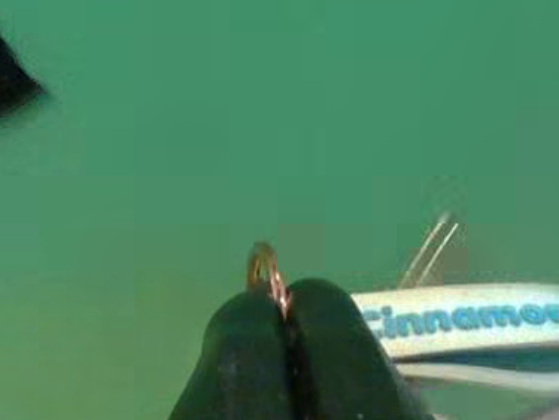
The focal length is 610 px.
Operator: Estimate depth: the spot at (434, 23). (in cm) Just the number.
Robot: 14.8
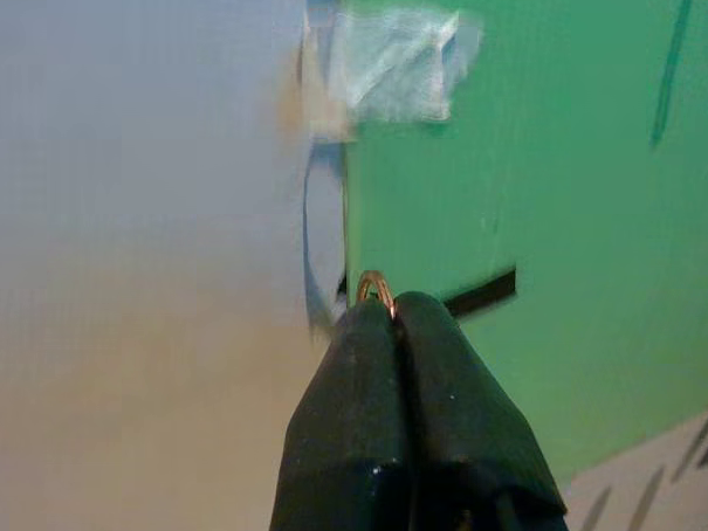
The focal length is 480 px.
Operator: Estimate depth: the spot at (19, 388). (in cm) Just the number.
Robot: 13.2
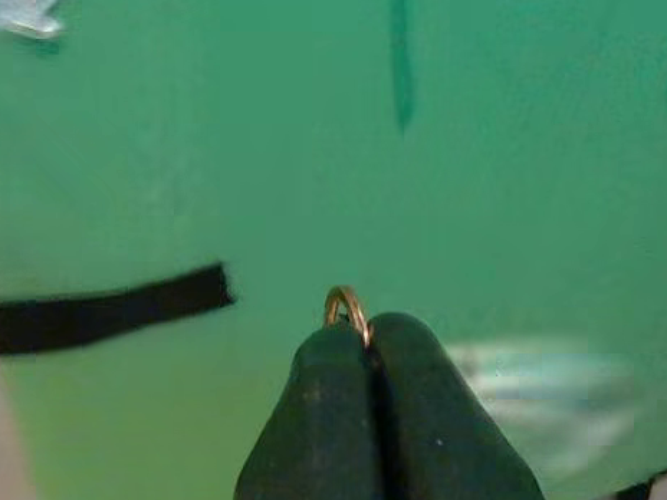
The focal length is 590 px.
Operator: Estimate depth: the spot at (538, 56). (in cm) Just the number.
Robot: 17.6
